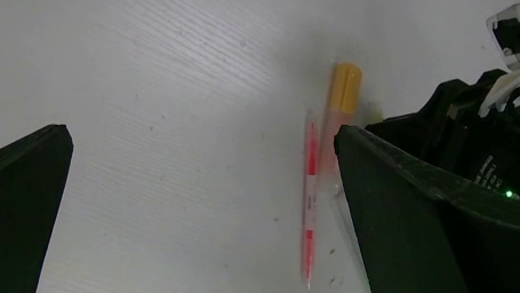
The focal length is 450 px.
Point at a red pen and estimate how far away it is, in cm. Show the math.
Position in the image: (312, 125)
Edges: (307, 287), (313, 112)
Size in pixels = sqrt((313 - 307)**2 + (287 - 112)**2) = 175 px
True size ~ 15.6 cm
Depth = focal length * true size / size in pixels = 450 * 15.6 / 175 = 40.1 cm
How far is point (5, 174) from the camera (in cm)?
10.6
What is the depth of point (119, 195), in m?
0.329
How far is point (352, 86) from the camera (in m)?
0.401
